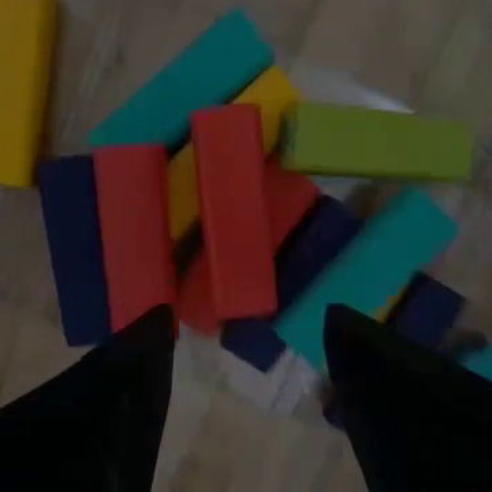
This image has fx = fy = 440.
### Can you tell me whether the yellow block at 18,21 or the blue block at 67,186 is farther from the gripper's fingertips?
The yellow block

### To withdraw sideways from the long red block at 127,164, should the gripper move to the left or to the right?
Right

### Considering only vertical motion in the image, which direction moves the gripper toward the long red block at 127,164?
Up

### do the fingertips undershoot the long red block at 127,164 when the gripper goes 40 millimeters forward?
Yes

